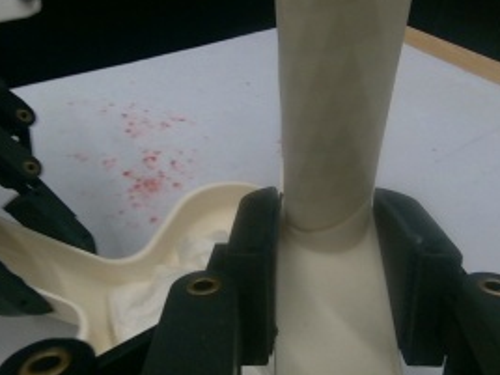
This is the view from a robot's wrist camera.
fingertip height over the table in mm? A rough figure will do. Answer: 86 mm
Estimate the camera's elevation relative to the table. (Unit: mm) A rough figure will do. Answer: 169 mm
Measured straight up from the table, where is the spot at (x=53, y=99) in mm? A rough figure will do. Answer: 0 mm
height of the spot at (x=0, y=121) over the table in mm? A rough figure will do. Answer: 78 mm
